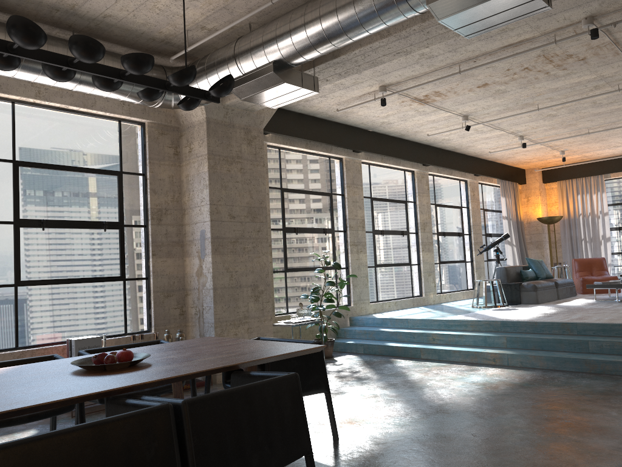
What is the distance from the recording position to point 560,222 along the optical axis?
46.4 feet

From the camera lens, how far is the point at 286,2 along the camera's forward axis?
5.10m

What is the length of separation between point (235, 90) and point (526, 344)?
179 inches

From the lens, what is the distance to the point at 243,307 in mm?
6628

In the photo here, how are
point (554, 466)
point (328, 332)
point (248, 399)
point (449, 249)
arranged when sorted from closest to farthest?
1. point (248, 399)
2. point (554, 466)
3. point (328, 332)
4. point (449, 249)

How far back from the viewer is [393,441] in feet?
12.7

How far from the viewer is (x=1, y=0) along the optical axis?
4.80 metres

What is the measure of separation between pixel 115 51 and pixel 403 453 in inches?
200

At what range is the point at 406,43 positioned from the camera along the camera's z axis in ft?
16.5

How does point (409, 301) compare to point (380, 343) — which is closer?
point (380, 343)

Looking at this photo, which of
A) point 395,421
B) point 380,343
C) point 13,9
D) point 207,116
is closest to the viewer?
point 395,421

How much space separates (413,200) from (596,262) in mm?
4490

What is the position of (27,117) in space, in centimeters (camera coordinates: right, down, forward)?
(-295, -120, 559)

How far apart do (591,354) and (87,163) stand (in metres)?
6.01

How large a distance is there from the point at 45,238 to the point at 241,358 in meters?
3.47

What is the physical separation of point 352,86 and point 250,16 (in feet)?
7.08

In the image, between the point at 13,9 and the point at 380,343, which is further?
the point at 380,343

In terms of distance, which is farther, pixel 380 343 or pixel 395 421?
pixel 380 343

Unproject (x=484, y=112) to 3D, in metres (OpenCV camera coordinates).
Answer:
(2.81, -1.96, 8.72)

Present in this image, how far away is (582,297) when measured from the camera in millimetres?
10465

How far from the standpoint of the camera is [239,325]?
258 inches

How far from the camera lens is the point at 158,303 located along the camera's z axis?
21.1 ft

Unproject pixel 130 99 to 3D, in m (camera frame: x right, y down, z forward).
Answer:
(-1.94, -1.44, 5.79)
